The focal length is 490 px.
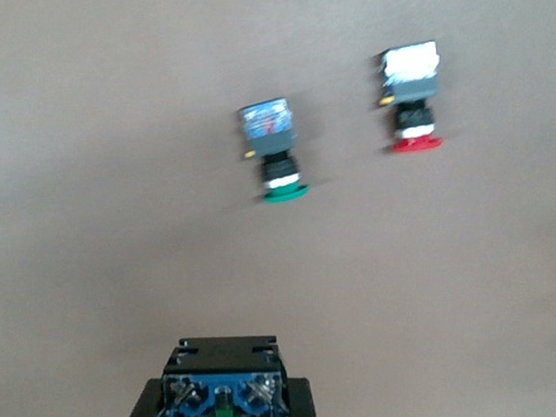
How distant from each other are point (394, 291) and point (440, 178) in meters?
0.105

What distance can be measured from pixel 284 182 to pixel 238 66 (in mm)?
98

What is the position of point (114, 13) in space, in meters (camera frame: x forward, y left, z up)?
(0.375, 0.126, 0.150)

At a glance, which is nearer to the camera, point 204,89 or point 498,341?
point 204,89

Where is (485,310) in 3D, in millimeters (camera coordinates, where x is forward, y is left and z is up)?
(438, -185, -91)

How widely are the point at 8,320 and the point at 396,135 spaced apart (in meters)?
0.385

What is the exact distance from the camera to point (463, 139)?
1.311 feet

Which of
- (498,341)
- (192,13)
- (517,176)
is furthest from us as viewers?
(498,341)

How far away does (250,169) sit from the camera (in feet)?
1.334

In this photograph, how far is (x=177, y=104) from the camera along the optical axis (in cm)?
39.3

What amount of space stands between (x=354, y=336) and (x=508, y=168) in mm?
195

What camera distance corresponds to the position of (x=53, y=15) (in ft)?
1.230

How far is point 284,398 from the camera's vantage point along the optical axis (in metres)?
0.143

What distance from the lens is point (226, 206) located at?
415 mm

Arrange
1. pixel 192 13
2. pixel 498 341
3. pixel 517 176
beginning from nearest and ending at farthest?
pixel 192 13 < pixel 517 176 < pixel 498 341

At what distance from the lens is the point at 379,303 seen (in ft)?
1.436

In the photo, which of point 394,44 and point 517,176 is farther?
point 517,176

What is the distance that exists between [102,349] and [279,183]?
0.236m

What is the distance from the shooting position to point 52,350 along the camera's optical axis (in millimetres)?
452

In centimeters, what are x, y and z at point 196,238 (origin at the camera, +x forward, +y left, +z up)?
(42.2, 7.1, -2.6)

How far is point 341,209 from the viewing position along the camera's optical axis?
0.415m

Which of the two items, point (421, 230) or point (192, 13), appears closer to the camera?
point (192, 13)

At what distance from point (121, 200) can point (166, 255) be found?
61 mm
